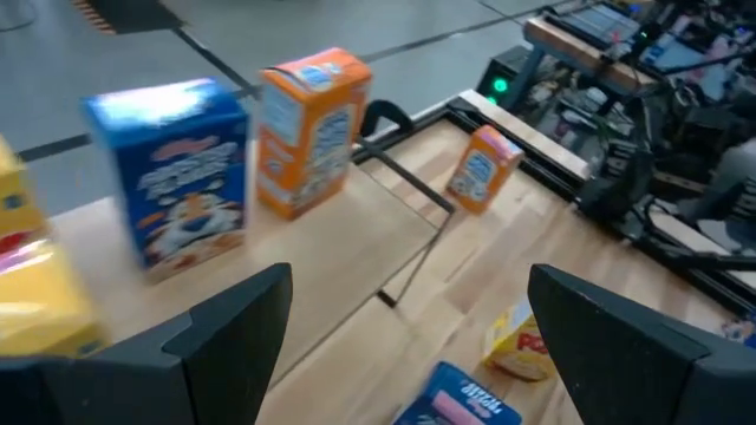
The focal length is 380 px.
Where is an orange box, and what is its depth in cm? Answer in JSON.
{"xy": [315, 86], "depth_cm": 24.7}
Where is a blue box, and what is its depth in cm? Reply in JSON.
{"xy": [169, 128], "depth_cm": 19.1}
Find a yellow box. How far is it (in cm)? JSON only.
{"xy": [515, 347], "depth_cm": 41.5}
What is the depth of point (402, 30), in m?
3.38
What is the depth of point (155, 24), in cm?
242.6
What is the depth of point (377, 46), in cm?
302.4
